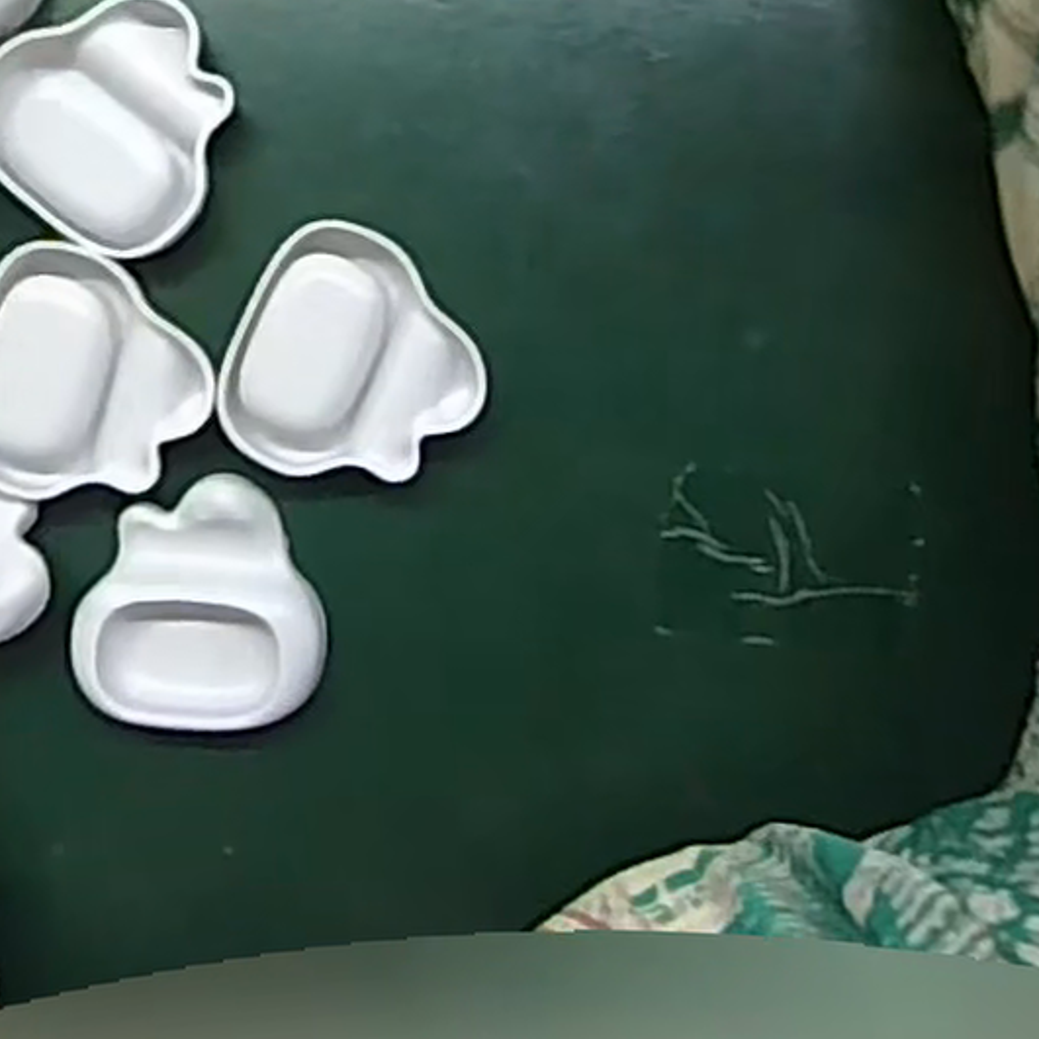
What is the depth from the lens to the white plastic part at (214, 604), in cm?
36.9
